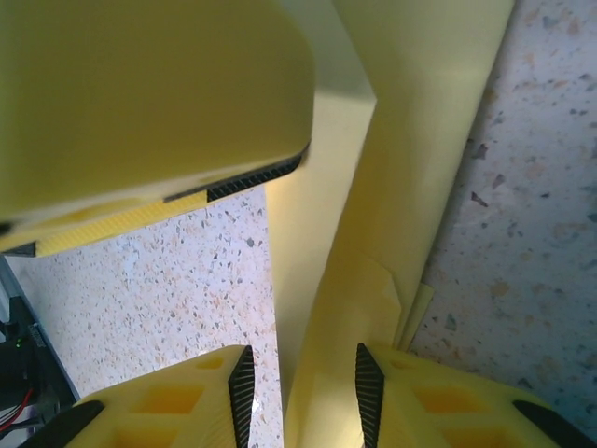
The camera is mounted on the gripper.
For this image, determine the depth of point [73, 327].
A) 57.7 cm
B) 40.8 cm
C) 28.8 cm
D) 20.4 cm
C
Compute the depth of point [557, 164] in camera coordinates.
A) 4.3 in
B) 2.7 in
B
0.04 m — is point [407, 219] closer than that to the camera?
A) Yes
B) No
B
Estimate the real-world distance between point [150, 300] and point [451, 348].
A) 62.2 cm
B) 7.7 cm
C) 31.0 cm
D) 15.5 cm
D
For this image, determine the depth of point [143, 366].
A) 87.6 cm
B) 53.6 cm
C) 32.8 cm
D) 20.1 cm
D
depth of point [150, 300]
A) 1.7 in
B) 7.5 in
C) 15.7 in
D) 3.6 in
B
